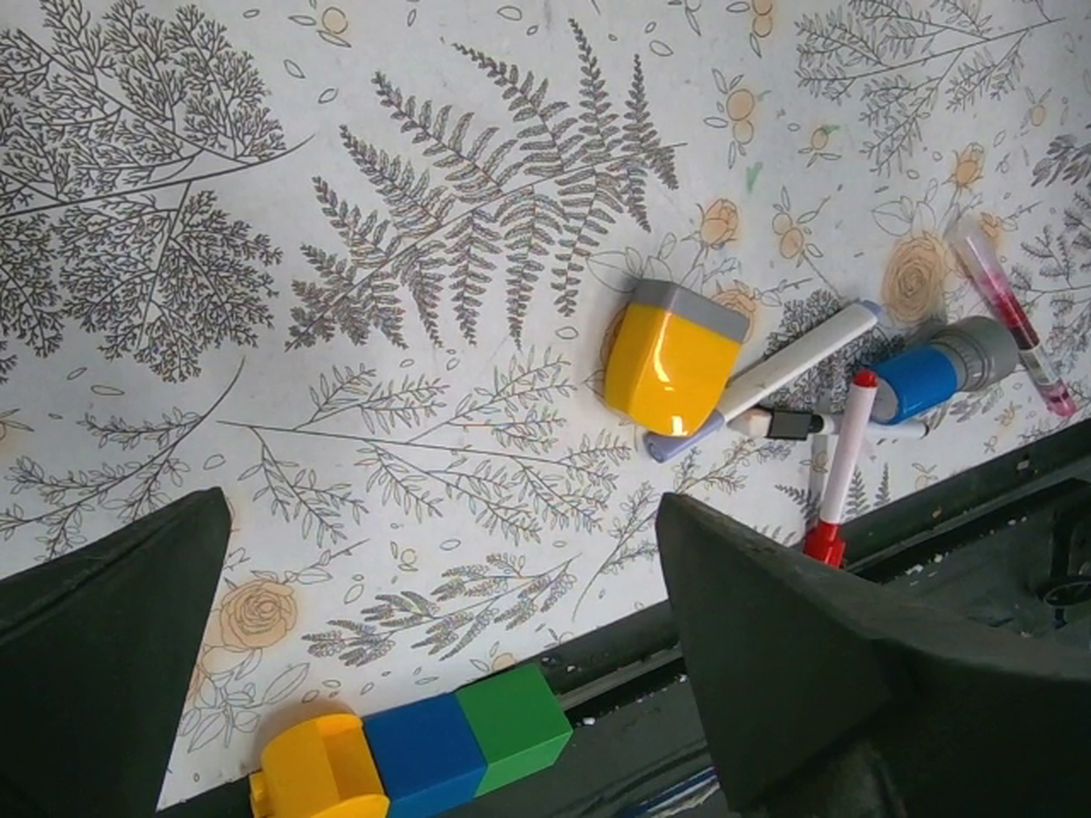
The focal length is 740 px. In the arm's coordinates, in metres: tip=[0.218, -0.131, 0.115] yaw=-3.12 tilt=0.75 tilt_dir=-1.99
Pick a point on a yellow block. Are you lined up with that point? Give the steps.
Yellow block: pixel (317, 783)
Where the gripper would land, going straight down: (326, 410)
Error right in the image ~ -0.014 m
Error up in the image ~ -0.121 m
Image right, in the arm's axes = (cos(yaw), sin(yaw)) = (cos(-3.12), sin(-3.12)) = (-1.000, -0.022)
Image up, in the arm's axes = (-sin(yaw), cos(yaw)) = (0.022, -1.000)
Move = error right * image right + error up * image up = -0.014 * (-1.000, -0.022) + (-0.121) * (0.022, -1.000) = (0.011, 0.121) m
Goal = tip + move = (0.218, -0.131) + (0.011, 0.121) = (0.229, -0.010) m
Distance to move = sqrt(0.011**2 + 0.121**2) = 0.121 m
Lined up (within 0.02 m)? 0.121 >= 0.02, so no
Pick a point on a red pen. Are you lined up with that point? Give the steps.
Red pen: pixel (831, 512)
Where the gripper would land, going straight down: (326, 410)
Error right in the image ~ 0.225 m
Error up in the image ~ -0.061 m
Image right, in the arm's axes = (cos(yaw), sin(yaw)) = (cos(-3.12), sin(-3.12)) = (-1.000, -0.022)
Image up, in the arm's axes = (-sin(yaw), cos(yaw)) = (0.022, -1.000)
Move = error right * image right + error up * image up = 0.225 * (-1.000, -0.022) + (-0.061) * (0.022, -1.000) = (-0.226, 0.056) m
Goal = tip + move = (0.218, -0.131) + (-0.226, 0.056) = (-0.008, -0.075) m
Distance to move = sqrt((-0.226)**2 + 0.056**2) = 0.233 m
Lined up (within 0.02 m)? 0.233 >= 0.02, so no
